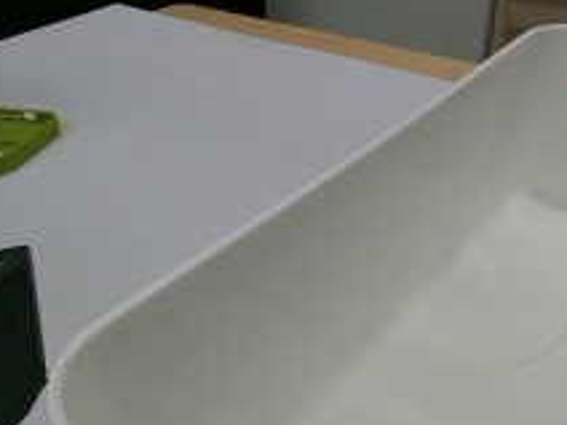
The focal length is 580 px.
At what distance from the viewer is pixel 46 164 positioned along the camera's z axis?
393mm

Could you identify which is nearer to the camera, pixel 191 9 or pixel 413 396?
pixel 413 396

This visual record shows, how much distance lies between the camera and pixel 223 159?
384mm

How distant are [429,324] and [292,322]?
85 mm

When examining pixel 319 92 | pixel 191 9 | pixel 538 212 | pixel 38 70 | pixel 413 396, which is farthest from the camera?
pixel 191 9

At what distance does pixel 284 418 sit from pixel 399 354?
5.9cm

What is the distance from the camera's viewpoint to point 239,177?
0.361m

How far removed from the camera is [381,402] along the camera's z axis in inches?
8.50

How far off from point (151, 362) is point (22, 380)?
6.2 cm

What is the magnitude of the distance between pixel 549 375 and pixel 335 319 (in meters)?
0.088

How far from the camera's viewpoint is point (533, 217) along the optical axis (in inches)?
12.11

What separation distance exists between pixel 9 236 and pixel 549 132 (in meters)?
0.295

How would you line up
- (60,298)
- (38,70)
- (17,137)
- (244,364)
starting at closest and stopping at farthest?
(244,364)
(60,298)
(17,137)
(38,70)

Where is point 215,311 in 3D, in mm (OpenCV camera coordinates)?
(-18, 27, 156)

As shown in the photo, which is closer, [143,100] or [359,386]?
[359,386]

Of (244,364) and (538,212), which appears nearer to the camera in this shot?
(244,364)

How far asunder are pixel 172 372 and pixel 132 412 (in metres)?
0.014

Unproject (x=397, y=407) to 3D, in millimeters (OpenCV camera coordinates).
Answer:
(42, 72, 213)

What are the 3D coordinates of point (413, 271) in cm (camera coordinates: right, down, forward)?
(5.5, 2.5, 24.9)

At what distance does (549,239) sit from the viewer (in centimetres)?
29.2

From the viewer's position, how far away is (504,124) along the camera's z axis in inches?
10.84

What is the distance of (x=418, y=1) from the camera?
1.591m

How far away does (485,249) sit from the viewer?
0.942 feet
